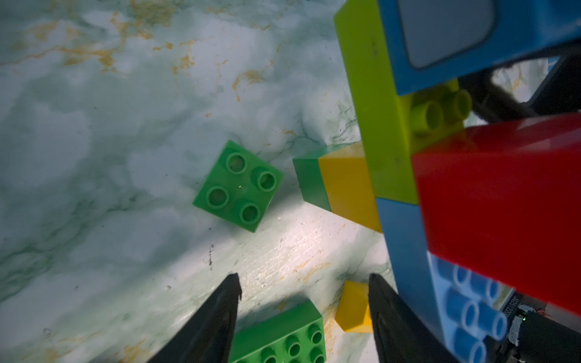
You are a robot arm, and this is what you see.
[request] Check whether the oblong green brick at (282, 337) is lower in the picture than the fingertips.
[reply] Yes.
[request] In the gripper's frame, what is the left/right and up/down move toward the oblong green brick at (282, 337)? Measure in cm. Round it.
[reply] The gripper should go 1cm left and 6cm down.
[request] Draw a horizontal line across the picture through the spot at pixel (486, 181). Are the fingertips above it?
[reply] No.
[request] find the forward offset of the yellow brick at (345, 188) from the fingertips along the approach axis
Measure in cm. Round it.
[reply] About 2cm along the axis.
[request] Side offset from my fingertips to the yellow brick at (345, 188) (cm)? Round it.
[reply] My estimate is 2cm right.
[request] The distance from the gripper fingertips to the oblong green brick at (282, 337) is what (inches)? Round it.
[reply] 2in in a straight line.
